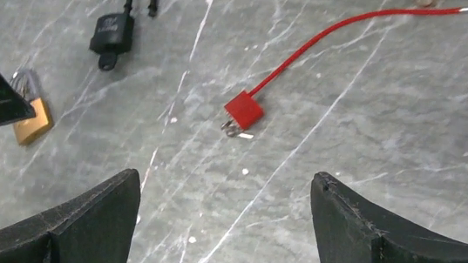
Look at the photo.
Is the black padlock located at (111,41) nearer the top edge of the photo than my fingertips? Yes
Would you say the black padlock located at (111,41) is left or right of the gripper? Left
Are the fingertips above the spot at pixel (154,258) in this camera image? Yes
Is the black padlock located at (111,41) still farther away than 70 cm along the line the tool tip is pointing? No
